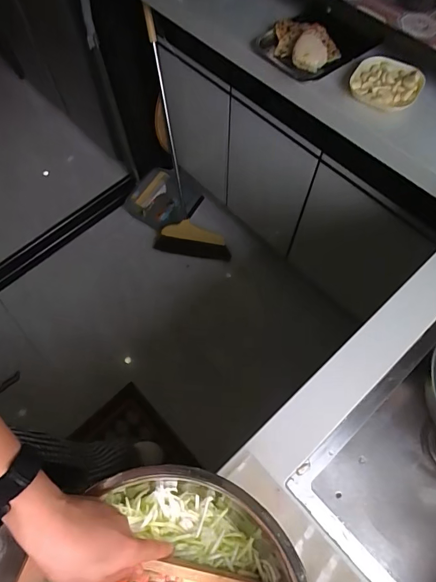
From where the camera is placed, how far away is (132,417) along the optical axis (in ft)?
4.242

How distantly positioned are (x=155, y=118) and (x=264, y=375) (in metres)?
1.096

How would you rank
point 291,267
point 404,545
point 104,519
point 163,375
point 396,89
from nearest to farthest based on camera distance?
point 104,519, point 404,545, point 396,89, point 291,267, point 163,375

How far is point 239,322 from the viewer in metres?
1.589

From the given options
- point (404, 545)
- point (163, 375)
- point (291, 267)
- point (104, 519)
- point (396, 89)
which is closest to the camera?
point (104, 519)

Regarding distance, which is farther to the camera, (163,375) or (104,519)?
(163,375)

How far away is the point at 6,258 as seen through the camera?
1717 millimetres

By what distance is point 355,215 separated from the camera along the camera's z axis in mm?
1128

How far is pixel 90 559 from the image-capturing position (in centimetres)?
30.7

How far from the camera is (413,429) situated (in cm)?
71.5

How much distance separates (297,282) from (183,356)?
1.912 ft

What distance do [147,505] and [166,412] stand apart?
1.153 m

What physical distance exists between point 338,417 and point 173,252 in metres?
1.171

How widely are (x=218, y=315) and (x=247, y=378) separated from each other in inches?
11.35

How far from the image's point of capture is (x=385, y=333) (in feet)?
1.925

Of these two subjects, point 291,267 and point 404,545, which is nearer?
point 404,545

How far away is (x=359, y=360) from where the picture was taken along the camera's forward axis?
561 mm

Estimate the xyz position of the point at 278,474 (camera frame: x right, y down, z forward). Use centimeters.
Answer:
(8.1, 24.6, 49.6)

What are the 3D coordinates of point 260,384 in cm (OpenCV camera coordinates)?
(17.5, 38.9, 153.6)

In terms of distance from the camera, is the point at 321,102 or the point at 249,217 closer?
the point at 321,102

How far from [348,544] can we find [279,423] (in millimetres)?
164

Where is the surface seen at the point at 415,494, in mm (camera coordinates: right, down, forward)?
(361, 372, 681)

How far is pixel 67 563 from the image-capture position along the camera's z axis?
0.300 meters
